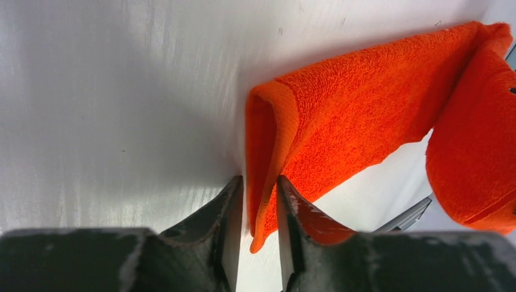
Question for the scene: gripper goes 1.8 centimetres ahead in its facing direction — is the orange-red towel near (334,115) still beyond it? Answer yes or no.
Yes
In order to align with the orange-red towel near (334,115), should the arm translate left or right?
Right
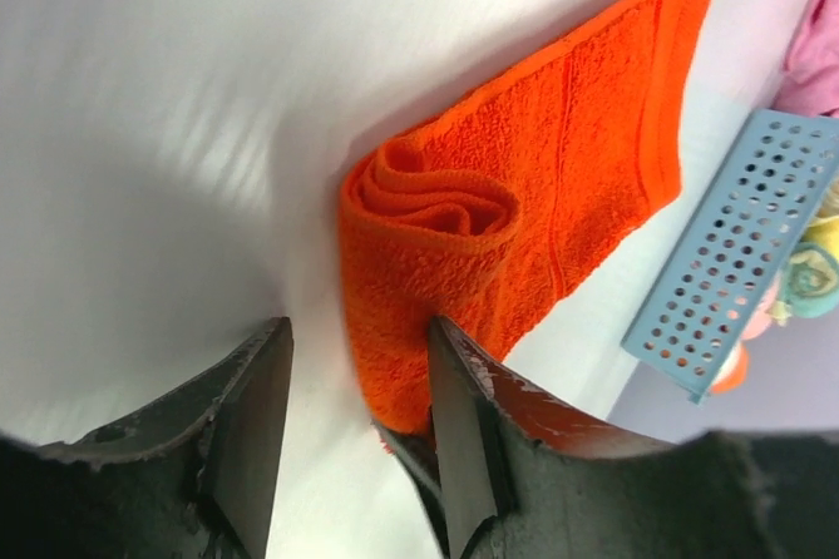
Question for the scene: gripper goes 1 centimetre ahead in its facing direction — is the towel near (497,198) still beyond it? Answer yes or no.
Yes
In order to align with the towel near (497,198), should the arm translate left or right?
Right
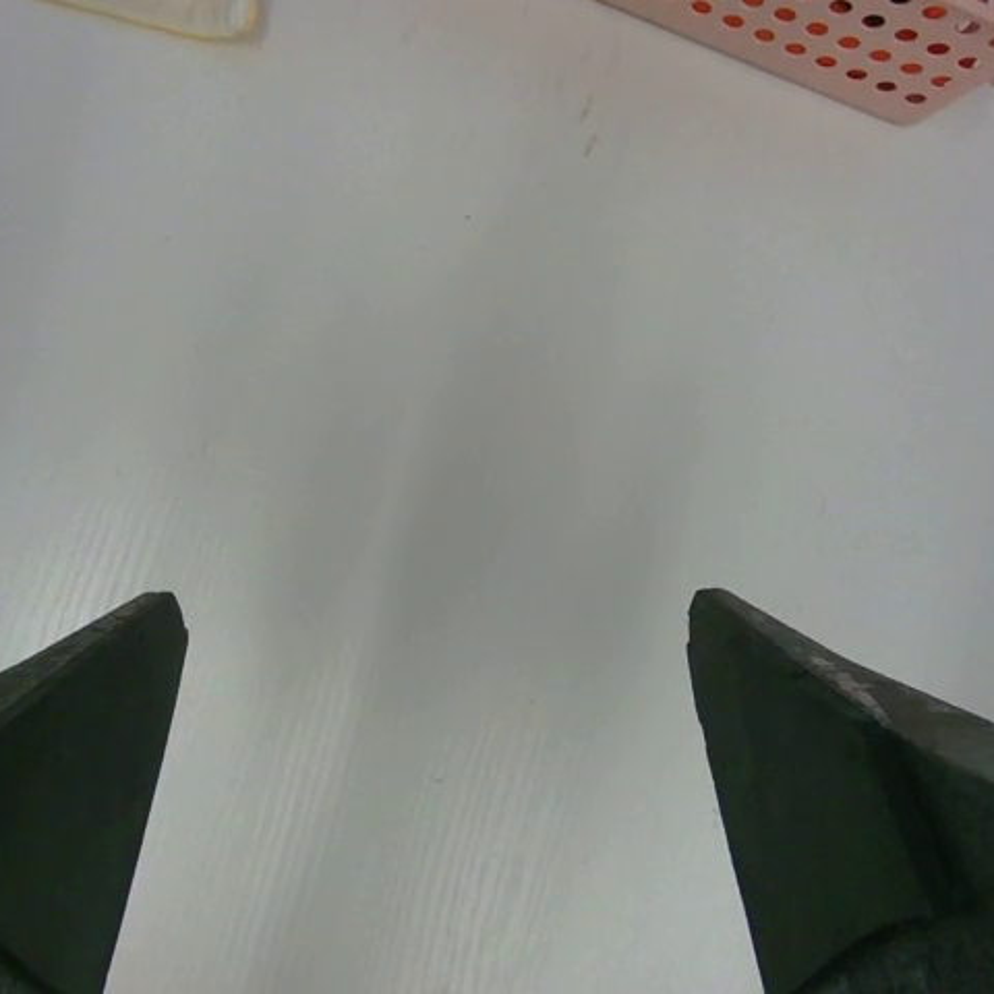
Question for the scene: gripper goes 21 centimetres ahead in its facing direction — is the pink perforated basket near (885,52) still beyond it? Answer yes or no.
Yes
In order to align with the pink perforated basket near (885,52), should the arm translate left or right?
Right
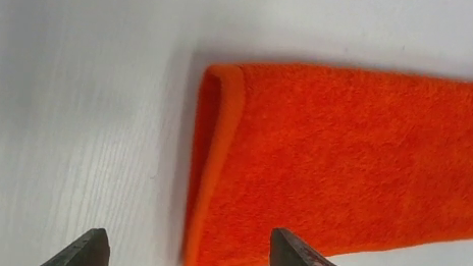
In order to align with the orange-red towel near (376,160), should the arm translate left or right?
Right
